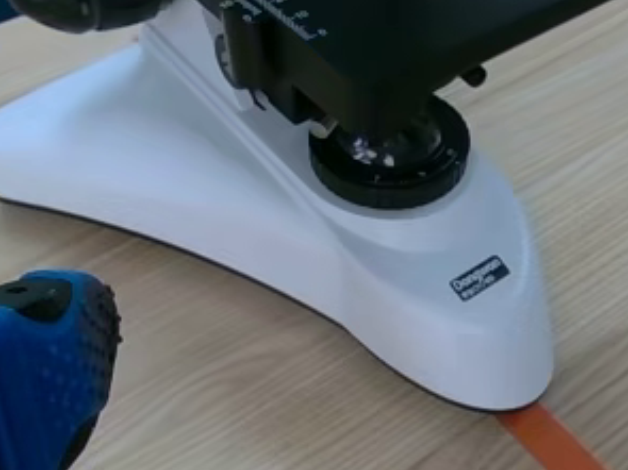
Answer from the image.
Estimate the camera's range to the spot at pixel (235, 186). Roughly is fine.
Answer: 358 mm
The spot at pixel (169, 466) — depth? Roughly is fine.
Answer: 335 mm
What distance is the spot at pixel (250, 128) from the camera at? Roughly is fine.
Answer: 355 mm
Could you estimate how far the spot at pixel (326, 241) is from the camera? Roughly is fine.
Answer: 333 mm
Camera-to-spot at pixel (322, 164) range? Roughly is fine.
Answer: 329 mm
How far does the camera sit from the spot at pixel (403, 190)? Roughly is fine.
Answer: 320 mm
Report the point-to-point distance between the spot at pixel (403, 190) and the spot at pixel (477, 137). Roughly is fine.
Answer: 161 mm
